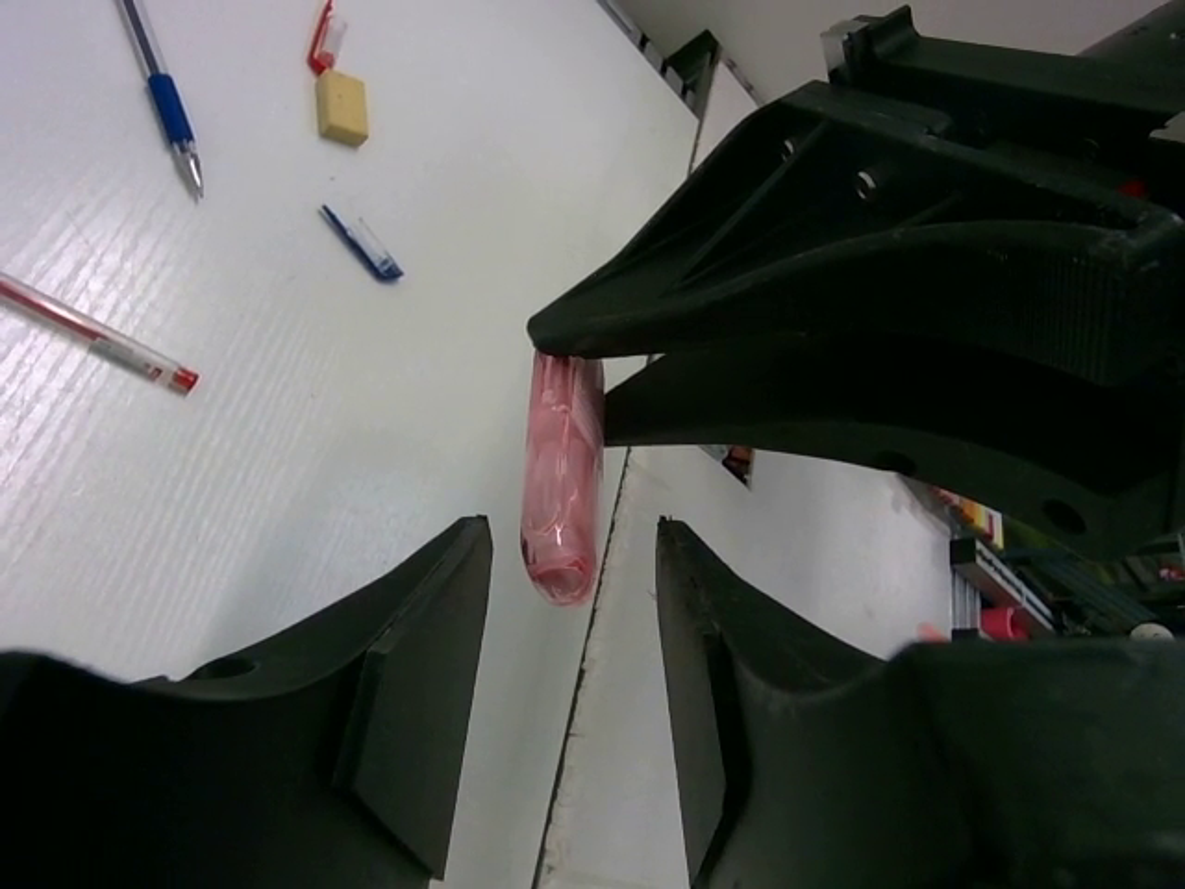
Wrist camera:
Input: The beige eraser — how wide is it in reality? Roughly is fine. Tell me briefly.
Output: The beige eraser measures 25 millimetres across.
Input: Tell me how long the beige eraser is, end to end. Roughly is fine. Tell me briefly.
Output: At its longest, the beige eraser measures roughly 37 millimetres.
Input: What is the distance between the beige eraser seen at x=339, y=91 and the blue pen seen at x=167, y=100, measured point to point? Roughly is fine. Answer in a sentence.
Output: The Euclidean distance from the beige eraser seen at x=339, y=91 to the blue pen seen at x=167, y=100 measures 88 millimetres.
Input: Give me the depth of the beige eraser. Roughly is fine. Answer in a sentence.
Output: Along the camera's viewing axis, the beige eraser is 374 millimetres out.
